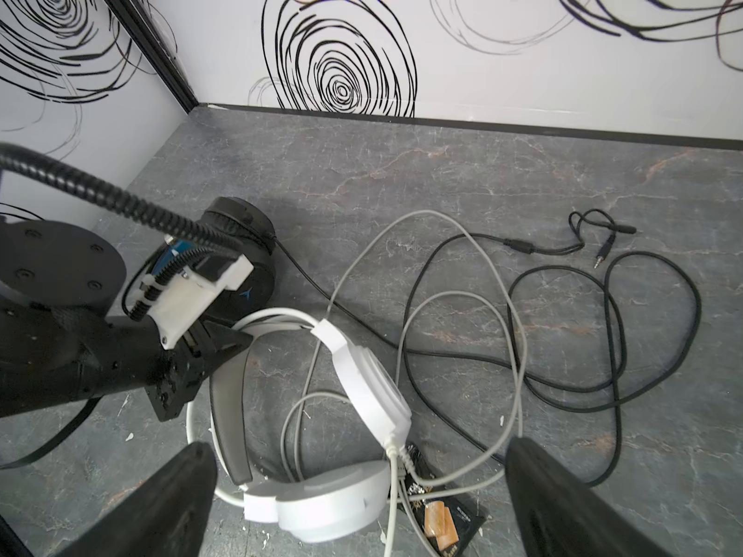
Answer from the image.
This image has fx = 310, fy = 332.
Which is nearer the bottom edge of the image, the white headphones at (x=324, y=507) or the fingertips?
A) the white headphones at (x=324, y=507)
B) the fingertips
A
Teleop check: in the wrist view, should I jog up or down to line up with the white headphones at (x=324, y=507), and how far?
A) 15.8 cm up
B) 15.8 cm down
B
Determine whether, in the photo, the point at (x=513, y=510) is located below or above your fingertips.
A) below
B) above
A
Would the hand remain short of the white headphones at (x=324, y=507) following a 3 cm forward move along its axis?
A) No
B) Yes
B
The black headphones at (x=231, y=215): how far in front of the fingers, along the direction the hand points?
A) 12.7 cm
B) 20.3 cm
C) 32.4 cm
C
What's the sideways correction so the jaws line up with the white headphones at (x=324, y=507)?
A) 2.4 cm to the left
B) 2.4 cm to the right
A
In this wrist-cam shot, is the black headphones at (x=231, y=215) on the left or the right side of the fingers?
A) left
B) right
A
